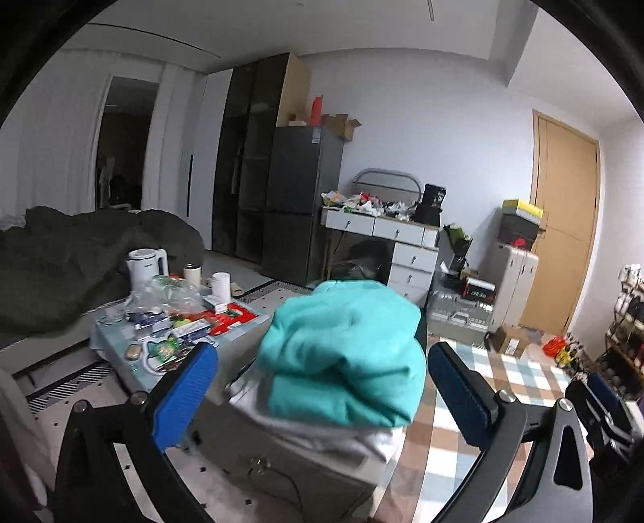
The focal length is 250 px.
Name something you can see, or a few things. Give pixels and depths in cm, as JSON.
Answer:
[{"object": "cluttered table", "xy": [120, 338], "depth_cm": 51.0}]

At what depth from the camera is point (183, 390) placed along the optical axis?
0.237 feet

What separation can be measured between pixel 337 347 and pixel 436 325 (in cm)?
142.2

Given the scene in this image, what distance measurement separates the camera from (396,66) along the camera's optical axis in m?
1.611

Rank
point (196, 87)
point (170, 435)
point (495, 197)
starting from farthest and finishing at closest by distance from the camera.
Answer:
point (196, 87)
point (495, 197)
point (170, 435)

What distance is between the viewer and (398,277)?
170.8 centimetres

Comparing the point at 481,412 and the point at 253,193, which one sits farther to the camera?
the point at 253,193

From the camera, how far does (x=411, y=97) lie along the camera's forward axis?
1663 millimetres

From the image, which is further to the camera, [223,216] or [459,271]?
[223,216]

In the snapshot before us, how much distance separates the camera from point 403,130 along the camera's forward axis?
5.859 ft

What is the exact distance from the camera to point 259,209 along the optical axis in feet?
6.807

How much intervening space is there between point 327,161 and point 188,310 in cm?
158.3

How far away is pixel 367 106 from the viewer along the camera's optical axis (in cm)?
184.9

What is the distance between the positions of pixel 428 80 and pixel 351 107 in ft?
2.586

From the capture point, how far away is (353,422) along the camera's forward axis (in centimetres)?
21.1

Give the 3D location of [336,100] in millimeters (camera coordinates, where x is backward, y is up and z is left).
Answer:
(-1943, 1658, -136)

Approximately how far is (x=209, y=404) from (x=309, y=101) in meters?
2.563

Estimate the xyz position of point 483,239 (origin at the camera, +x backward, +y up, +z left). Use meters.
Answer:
(-1.733, 0.287, -1.343)
